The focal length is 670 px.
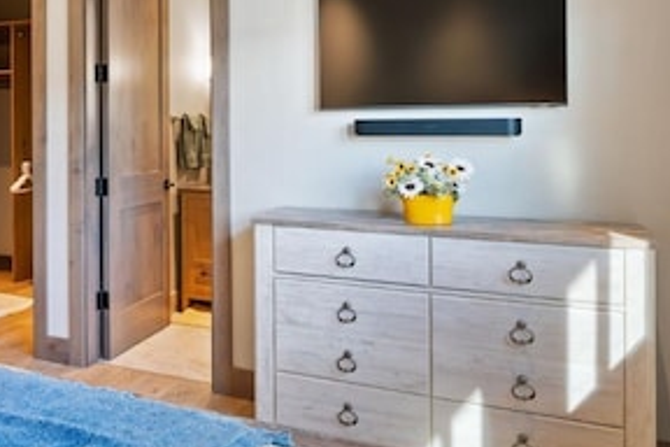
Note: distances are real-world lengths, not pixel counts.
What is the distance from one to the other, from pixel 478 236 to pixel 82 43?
2201mm

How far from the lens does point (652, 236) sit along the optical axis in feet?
8.72

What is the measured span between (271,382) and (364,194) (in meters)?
0.87

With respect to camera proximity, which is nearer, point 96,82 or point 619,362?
point 619,362

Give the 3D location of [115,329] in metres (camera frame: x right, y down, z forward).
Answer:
(-1.22, 0.59, 3.63)

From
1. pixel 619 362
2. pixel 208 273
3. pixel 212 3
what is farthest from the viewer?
pixel 208 273

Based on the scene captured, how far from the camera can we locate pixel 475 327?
2527 mm

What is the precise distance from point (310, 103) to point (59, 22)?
4.88 ft

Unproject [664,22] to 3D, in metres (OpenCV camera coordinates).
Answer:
(1.15, -0.74, 2.66)

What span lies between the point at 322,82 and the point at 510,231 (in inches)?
40.5

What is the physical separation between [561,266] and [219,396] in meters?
1.64

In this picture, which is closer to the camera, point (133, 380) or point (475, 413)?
point (475, 413)

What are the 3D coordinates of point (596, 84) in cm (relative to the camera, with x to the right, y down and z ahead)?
(94, -53, 274)

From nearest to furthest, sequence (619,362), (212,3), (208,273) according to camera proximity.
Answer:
(619,362), (212,3), (208,273)

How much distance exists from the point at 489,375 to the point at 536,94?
41.9 inches

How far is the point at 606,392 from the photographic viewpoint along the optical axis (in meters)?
2.46

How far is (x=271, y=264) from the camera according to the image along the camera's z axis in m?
2.71

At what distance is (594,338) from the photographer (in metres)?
2.44

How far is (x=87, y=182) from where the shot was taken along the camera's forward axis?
3.41 metres

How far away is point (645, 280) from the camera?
2386 millimetres

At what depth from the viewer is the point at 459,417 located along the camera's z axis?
2.59 metres

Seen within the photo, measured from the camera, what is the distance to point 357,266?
262 centimetres

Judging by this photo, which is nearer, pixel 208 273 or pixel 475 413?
pixel 475 413
